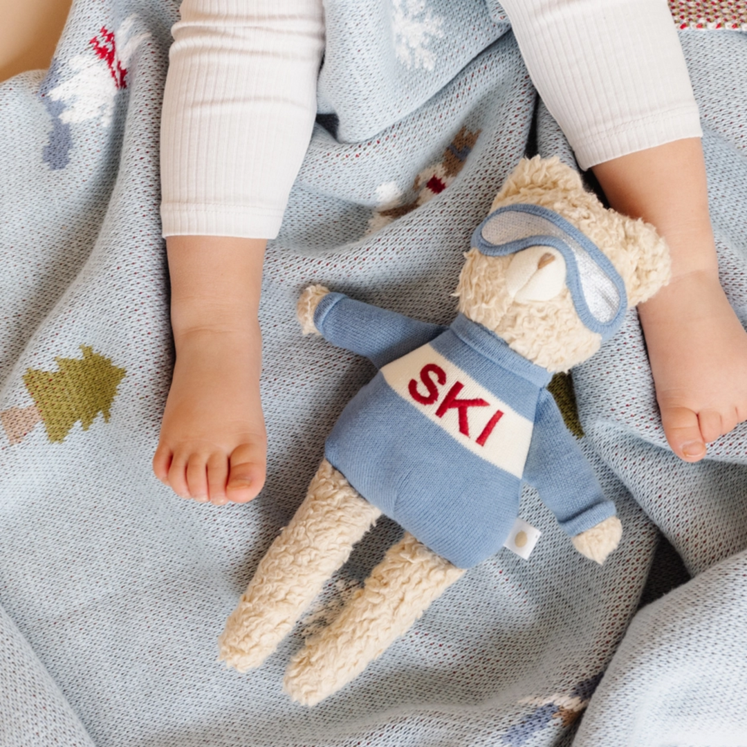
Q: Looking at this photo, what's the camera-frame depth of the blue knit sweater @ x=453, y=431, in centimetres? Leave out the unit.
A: 65.5
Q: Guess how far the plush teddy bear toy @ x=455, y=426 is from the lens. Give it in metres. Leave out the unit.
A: 0.654
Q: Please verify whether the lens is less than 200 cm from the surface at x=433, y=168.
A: yes
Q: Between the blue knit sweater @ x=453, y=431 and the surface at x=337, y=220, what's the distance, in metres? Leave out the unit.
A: 0.236
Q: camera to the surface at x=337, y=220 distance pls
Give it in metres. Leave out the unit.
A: 0.818
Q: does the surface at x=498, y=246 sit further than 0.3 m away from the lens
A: yes
